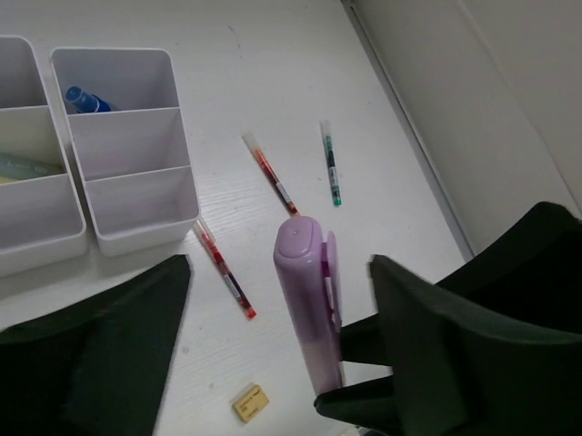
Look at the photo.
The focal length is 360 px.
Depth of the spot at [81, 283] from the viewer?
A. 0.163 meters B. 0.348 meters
B.
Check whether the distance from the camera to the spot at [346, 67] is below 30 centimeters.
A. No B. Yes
A.
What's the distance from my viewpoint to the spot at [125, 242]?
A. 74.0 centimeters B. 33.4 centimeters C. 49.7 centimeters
B.
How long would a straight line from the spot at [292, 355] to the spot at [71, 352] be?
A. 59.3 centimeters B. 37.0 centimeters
B.
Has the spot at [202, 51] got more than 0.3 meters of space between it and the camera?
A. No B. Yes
B.
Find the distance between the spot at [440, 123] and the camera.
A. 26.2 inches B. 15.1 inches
A.
